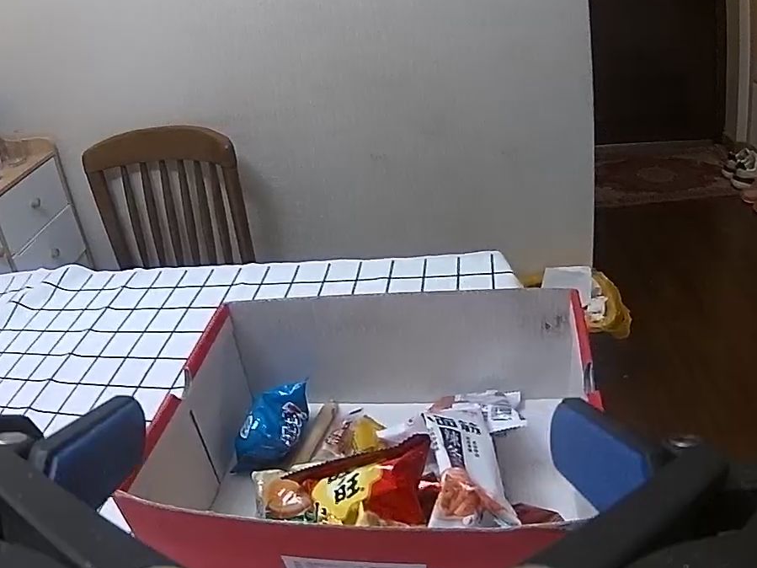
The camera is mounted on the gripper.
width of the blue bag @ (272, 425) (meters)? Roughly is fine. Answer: 0.04 m
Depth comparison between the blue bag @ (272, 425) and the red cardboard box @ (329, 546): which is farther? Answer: the blue bag
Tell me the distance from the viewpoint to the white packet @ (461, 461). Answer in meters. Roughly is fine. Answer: 0.35 m
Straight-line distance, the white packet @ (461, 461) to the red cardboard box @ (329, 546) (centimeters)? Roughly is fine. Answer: 9 cm
